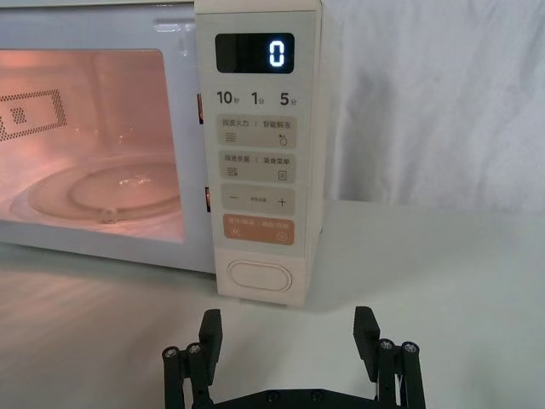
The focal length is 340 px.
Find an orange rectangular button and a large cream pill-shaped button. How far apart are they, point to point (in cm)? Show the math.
Orange rectangular button: pixel (241, 227), depth ≈ 27.3 cm
Large cream pill-shaped button: pixel (252, 274), depth ≈ 29.1 cm
Gap in the image plane ≈ 4.3 cm
Depth gap = 29.1 − 27.3 = 1.8 cm
Total distance = √(gap in the image plane² + depth gap²) = √(4.3² + 1.8²) = 4.7 cm
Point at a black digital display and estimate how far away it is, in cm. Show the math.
Location: (254, 53)
Opposite edges: (216, 53), (294, 53)
Apparent size = 294 − 216 = 78 px
True size ≈ 5.1 cm
Distance = focal length × true size / apparent size = 340 × 5.1 / 78 = 22.2 cm
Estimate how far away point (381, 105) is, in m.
0.544
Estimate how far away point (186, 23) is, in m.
0.217
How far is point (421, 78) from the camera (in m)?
0.519
